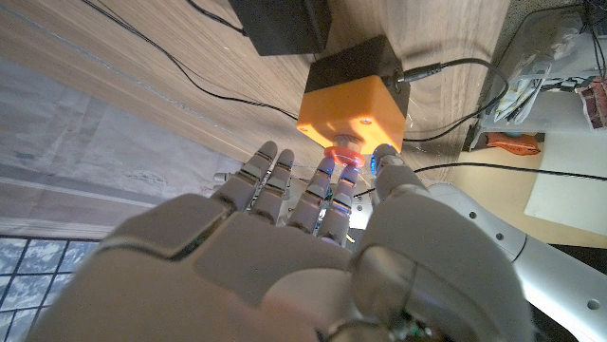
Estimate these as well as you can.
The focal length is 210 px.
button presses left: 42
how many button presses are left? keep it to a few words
42 presses left
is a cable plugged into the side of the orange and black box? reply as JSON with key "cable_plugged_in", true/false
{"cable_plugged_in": true}
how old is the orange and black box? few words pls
Can't tell from the photo.
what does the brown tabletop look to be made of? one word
Wood
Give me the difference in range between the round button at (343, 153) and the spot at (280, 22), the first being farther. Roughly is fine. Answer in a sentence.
The round button at (343, 153) sits deeper in the scene than the spot at (280, 22), by 3 centimetres.
